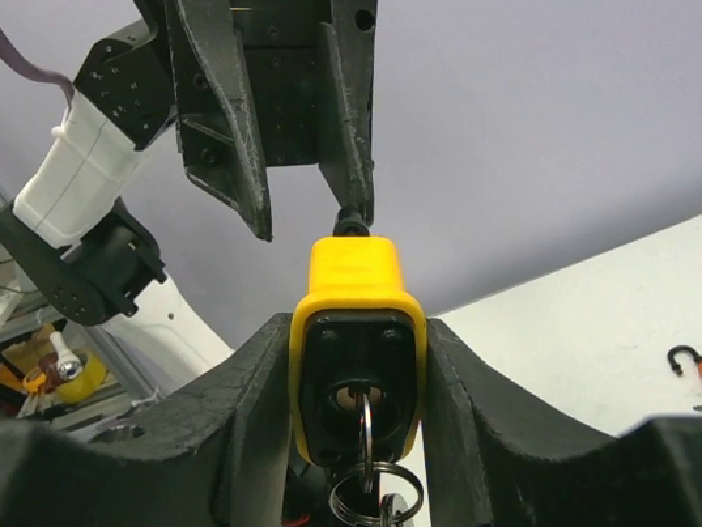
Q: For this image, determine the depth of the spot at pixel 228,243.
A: 0.824 m
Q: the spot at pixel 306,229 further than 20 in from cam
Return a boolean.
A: True
